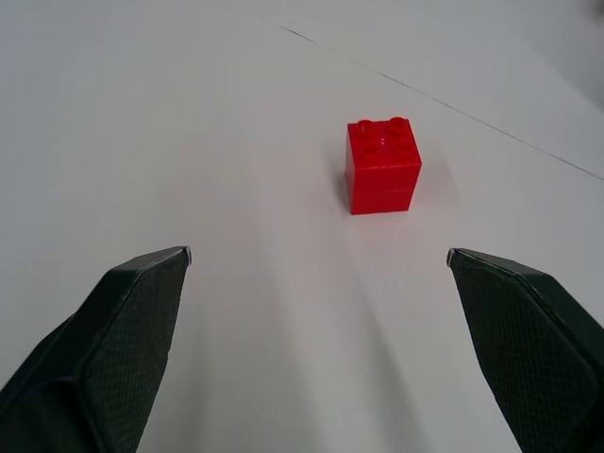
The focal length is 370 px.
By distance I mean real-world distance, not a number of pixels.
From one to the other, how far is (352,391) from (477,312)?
8.0 centimetres

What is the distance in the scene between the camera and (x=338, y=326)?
0.539ft

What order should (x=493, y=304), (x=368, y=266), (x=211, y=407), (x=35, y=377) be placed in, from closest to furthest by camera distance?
(x=35, y=377) < (x=493, y=304) < (x=211, y=407) < (x=368, y=266)

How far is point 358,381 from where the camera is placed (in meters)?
0.151

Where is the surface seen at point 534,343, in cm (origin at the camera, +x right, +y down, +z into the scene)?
(4.2, 2.1, 6.6)

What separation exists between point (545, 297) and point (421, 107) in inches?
7.78

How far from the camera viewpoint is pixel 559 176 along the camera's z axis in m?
0.203

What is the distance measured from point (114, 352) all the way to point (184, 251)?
0.042 metres

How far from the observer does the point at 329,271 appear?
180 millimetres

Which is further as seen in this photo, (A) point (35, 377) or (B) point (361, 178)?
(B) point (361, 178)

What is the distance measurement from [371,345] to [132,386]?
112 millimetres

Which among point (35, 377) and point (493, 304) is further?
point (493, 304)

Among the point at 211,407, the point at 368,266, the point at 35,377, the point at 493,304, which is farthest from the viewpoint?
the point at 368,266

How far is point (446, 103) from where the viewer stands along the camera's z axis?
0.240 meters

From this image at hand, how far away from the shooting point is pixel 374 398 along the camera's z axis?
0.480 feet

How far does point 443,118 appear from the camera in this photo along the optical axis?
0.761 ft

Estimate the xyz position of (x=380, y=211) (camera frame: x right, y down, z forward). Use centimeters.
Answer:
(4.3, -0.7, 19.2)

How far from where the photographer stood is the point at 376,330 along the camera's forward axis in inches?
6.36

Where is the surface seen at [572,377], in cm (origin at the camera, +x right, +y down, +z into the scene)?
(4.3, 2.4, 5.8)

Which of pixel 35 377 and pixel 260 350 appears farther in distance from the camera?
pixel 260 350

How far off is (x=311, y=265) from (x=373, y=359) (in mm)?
51

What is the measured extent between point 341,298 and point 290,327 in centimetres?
2.7

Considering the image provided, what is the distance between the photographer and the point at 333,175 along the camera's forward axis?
21.2cm
